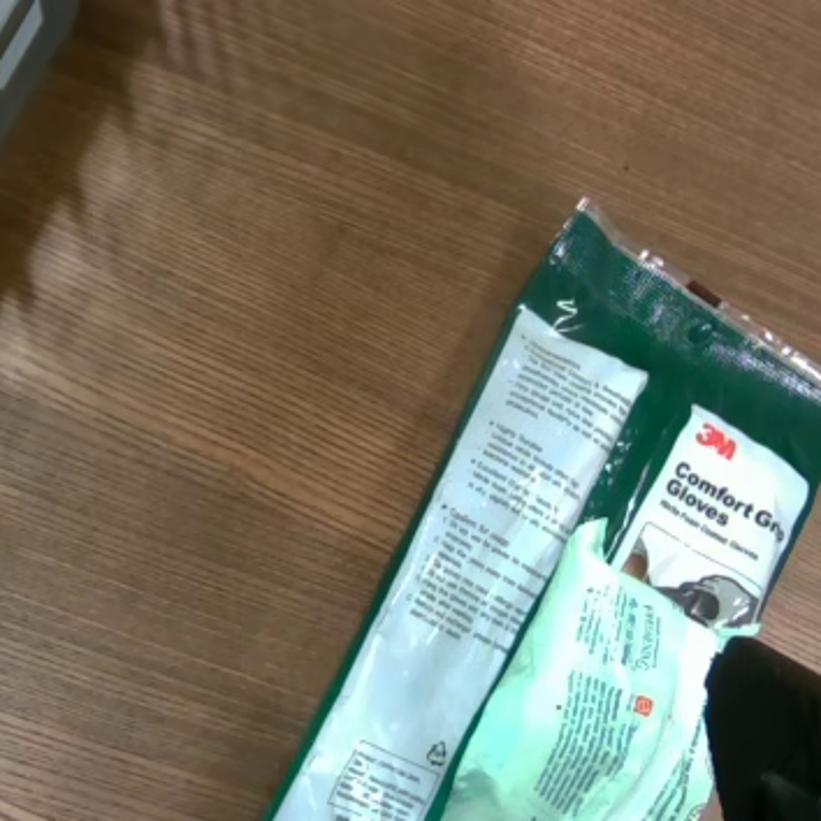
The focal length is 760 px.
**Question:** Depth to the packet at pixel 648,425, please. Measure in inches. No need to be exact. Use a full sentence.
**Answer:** Seen from the camera, the packet at pixel 648,425 lies at a depth of 11 inches.

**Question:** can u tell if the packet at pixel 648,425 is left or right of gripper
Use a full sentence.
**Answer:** To reach the packet at pixel 648,425, the hand has to go right.

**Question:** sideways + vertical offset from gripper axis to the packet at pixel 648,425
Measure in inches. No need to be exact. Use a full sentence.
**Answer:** The alignment correction needed for the packet at pixel 648,425 in the gripper's frame is 5 inches right and 2 inches down.

